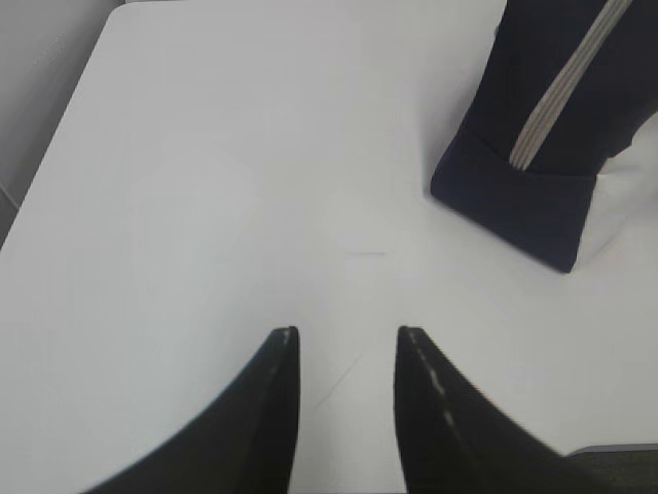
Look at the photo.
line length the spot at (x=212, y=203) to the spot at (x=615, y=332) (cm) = 34.7
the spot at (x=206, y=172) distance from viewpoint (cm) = 48.9
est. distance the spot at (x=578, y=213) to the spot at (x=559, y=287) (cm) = 6.2
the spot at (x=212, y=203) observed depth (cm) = 46.6
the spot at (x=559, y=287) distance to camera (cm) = 40.4
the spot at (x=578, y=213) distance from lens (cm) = 38.3
